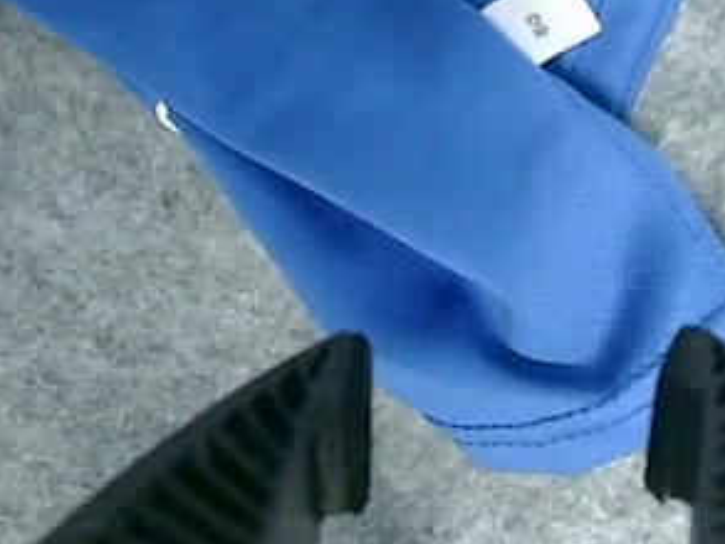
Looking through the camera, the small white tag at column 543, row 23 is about 8 inches away.
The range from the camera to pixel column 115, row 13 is 8 inches.
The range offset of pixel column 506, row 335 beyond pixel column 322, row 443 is 4 inches.
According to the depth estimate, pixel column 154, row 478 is 4 inches from the camera.
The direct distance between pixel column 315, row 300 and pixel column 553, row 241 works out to 2 inches.
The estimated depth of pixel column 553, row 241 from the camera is 8 inches.
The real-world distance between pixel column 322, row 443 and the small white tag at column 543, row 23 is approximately 5 inches.
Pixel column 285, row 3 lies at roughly 8 inches from the camera.
